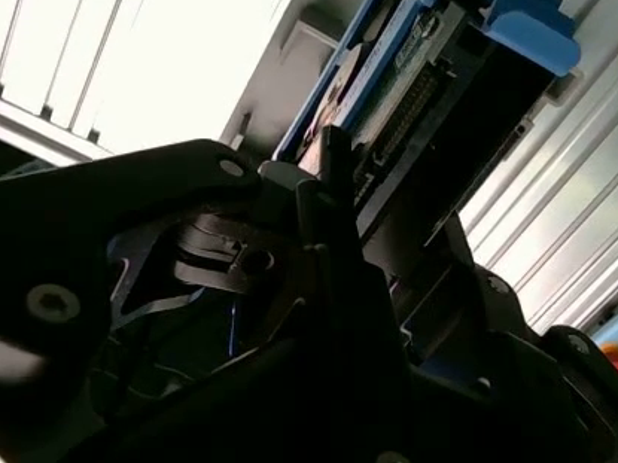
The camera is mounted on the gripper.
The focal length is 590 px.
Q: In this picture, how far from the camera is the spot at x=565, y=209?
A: Roughly 50.5 centimeters.
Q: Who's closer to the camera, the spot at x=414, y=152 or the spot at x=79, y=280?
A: I'd say the spot at x=79, y=280.
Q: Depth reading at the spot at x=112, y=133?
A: It's about 48.4 centimeters away.
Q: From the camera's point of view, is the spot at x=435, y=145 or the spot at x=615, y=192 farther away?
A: The spot at x=615, y=192, by depth.
